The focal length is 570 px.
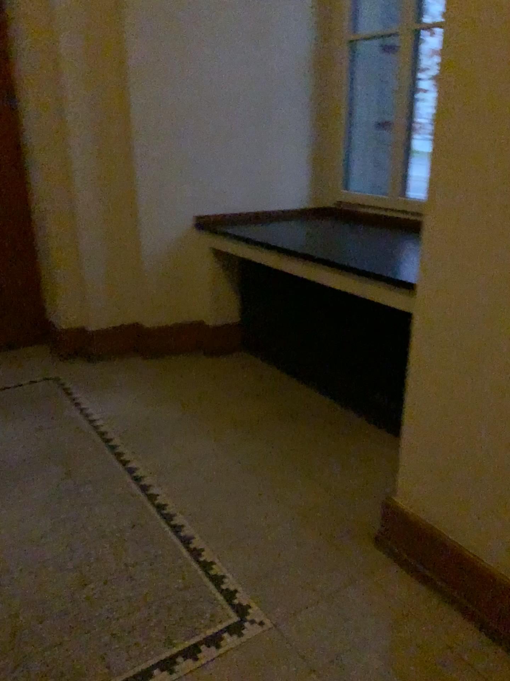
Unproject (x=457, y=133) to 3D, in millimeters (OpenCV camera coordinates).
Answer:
(568, -559, 1591)

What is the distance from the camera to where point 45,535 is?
2.21 m

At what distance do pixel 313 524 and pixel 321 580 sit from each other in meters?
0.30

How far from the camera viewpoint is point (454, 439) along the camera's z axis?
1.80 m

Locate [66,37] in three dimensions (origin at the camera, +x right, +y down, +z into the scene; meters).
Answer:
(-1.10, -1.73, 3.32)

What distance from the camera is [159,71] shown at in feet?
11.2

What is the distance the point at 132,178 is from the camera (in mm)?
3650

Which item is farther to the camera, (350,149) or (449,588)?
(350,149)

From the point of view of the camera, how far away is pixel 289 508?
93.8 inches

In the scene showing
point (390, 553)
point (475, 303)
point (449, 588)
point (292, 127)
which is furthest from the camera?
point (292, 127)

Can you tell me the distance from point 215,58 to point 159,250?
124 centimetres

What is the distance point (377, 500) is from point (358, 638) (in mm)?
727

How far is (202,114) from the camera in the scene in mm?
3611

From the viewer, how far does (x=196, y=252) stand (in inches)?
153

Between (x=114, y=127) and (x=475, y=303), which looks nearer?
(x=475, y=303)

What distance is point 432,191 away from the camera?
1.69 m

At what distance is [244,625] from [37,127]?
324cm

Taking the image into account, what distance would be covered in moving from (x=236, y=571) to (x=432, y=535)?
0.70m

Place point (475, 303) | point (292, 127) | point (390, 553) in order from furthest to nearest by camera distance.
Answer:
point (292, 127) > point (390, 553) > point (475, 303)

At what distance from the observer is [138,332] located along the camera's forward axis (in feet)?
13.0

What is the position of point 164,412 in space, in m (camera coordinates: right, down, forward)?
(-0.50, 0.44, 3.17)

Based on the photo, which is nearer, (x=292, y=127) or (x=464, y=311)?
(x=464, y=311)

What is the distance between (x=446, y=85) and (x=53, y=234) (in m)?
2.96
